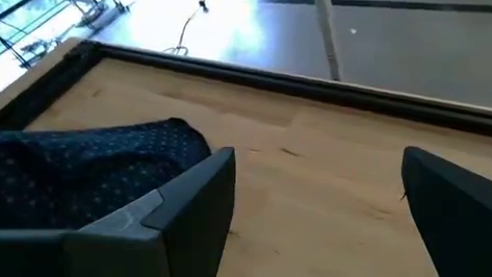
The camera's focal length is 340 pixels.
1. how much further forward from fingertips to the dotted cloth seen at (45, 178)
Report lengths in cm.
Approximately 17.5 cm
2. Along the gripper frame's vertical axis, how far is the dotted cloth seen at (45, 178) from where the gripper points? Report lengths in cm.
Down: 12.1 cm
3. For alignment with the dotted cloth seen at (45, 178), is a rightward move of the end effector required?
No
